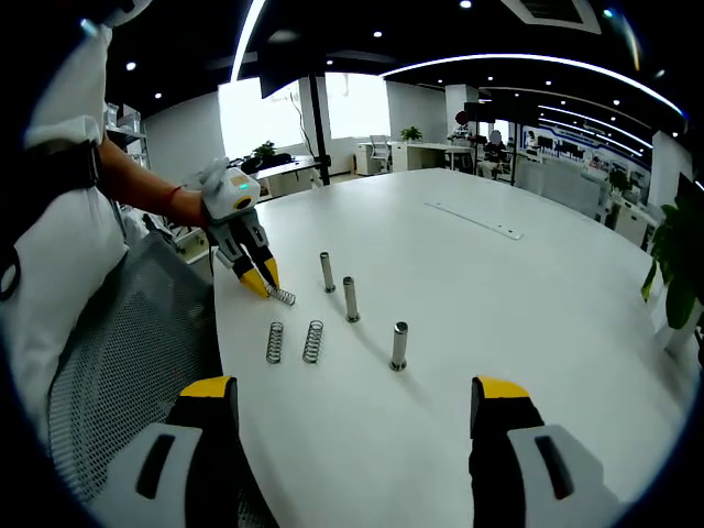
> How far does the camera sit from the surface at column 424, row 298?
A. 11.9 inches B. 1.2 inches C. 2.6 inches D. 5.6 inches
A.
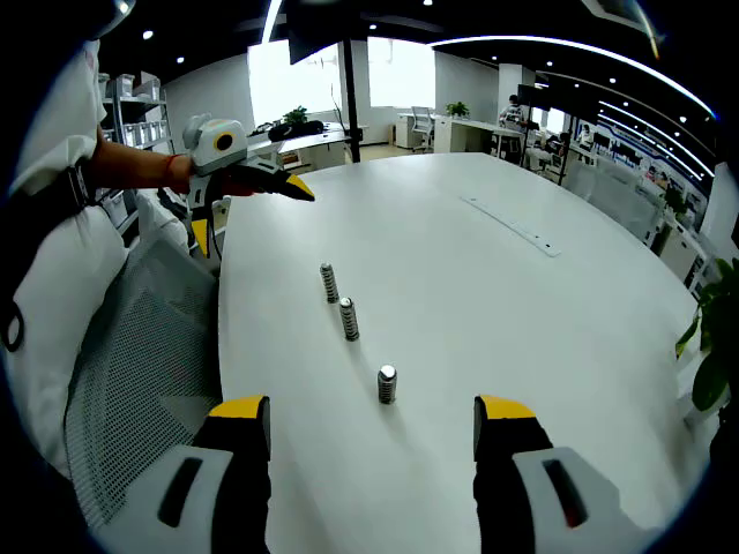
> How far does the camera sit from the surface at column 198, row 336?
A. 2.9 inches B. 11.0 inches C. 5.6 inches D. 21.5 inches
B.
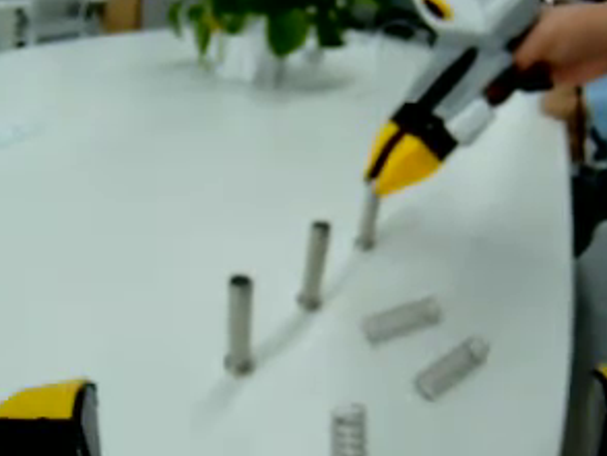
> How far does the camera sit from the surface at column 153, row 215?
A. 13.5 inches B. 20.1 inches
A.
